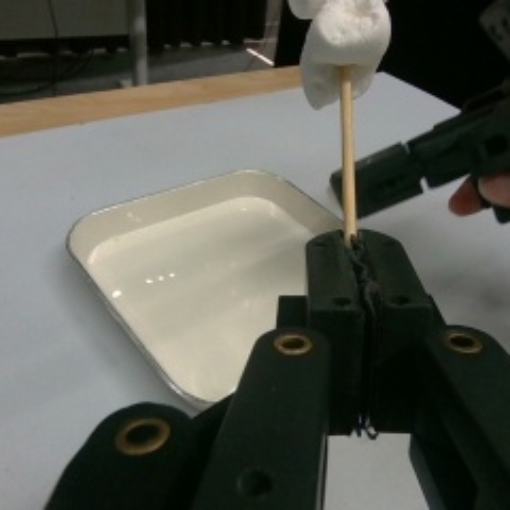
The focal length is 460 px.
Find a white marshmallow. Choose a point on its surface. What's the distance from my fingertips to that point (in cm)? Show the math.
Where the fingertips would meet: at (345, 286), depth ≈ 11.4 cm
White marshmallow: at (347, 37), depth ≈ 13.5 cm
Forward = object depth - fingertip depth = 13.5 - 11.4 = 2.1 cm
Right of the fingertips ≈ 0.2 cm
Down from the fingertips ≈ -7.1 cm
Total distance = sqrt(forward^2 + right^2 + down^2) = sqrt(2.1^2 + 0.2^2 + (-7.1)^2) = 7.4 cm
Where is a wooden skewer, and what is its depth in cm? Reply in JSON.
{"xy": [347, 90], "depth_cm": 15.0}
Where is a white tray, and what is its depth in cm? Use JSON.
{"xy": [188, 253], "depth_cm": 27.5}
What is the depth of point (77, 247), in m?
0.247
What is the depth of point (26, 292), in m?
0.234
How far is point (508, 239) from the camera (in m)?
0.356
